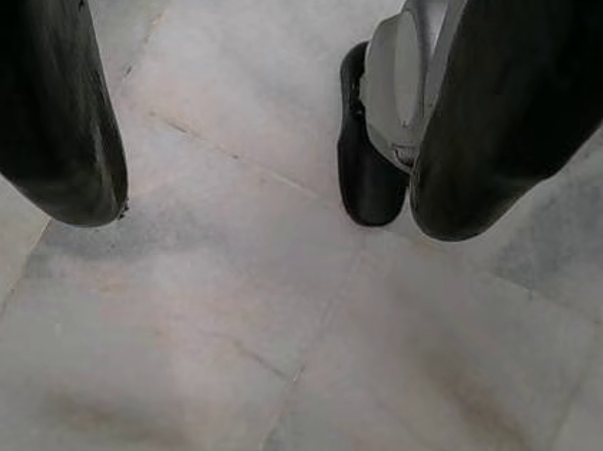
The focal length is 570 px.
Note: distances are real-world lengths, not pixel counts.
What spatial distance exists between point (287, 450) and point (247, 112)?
0.363 meters

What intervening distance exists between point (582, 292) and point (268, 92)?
0.399m

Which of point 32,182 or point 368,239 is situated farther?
point 368,239

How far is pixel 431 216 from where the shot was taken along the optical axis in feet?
0.352

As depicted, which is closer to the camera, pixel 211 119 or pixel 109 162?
pixel 109 162

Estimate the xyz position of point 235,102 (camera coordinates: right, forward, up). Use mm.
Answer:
(-72, 627, 133)

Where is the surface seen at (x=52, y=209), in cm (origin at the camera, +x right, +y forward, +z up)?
(-3.8, 8.6, 0.3)

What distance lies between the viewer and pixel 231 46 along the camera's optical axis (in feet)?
2.073

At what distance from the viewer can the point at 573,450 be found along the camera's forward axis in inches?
24.22

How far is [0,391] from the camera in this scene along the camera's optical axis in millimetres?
584

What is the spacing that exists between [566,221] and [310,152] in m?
0.286

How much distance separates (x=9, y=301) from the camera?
23.46 inches

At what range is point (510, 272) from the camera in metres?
0.630

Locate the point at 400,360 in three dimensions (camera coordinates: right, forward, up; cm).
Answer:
(10.4, 61.0, -14.3)

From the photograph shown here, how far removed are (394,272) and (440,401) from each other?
5.69 inches

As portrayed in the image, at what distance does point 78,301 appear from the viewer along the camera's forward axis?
0.599m

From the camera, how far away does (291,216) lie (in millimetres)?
619

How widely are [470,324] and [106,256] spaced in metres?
0.396

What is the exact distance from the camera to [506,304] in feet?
2.053

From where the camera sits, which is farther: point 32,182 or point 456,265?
point 456,265

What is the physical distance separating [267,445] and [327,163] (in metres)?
0.306
